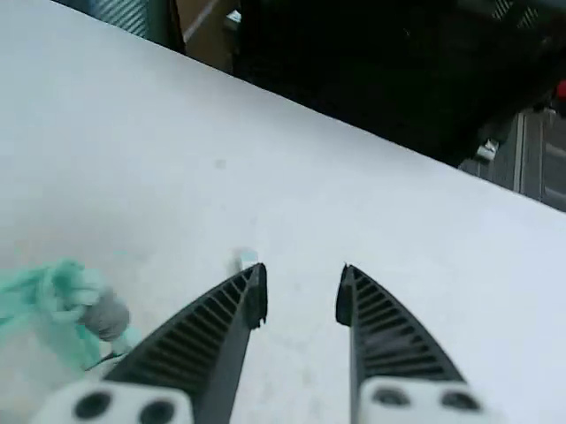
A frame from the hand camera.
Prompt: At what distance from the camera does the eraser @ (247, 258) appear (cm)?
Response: about 34.8 cm

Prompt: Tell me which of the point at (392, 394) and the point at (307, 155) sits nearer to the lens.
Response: the point at (392, 394)

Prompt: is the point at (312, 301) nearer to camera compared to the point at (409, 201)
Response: yep

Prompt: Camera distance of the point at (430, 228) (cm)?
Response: about 39.6 cm

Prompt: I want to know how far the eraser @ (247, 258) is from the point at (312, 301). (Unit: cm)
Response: about 6.8 cm

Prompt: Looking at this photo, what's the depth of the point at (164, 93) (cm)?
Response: about 42.8 cm

